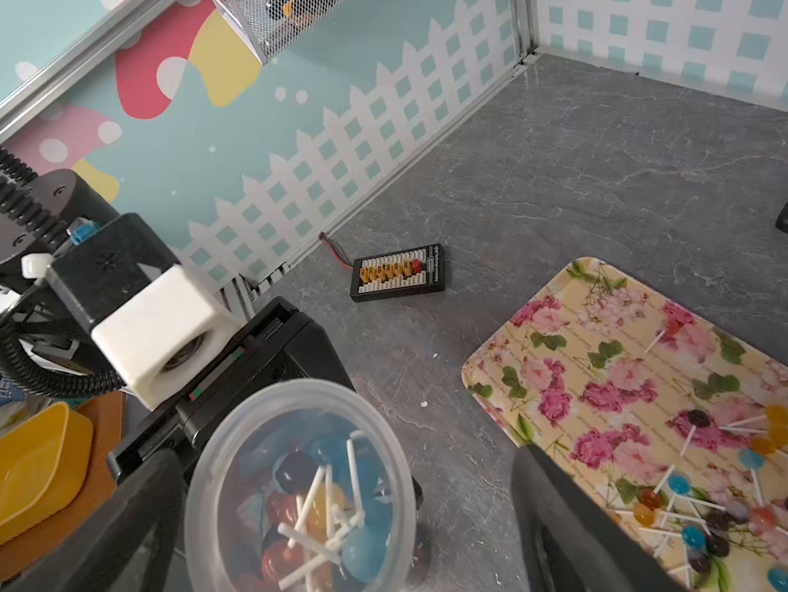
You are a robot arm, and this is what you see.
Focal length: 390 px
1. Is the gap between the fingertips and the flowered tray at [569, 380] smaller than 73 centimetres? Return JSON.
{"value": true}
